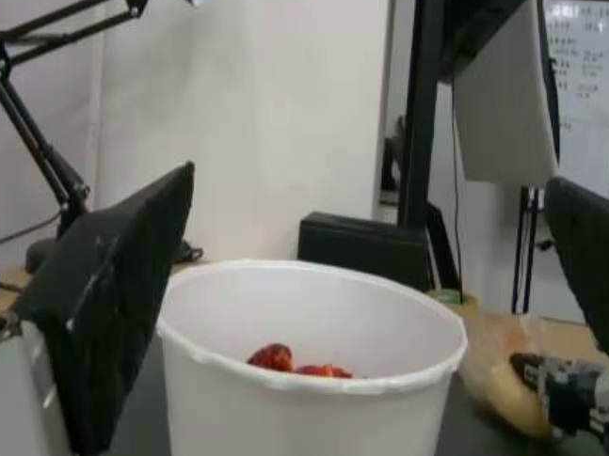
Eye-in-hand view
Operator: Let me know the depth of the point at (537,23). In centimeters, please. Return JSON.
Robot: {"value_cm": 156.4}
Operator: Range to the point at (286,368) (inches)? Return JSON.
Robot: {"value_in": 15.7}
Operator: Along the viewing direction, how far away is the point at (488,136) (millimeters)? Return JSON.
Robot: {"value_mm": 1897}
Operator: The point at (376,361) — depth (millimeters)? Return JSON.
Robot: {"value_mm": 416}
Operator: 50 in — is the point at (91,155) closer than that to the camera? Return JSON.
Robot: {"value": true}
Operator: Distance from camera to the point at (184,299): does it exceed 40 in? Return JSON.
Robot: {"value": false}
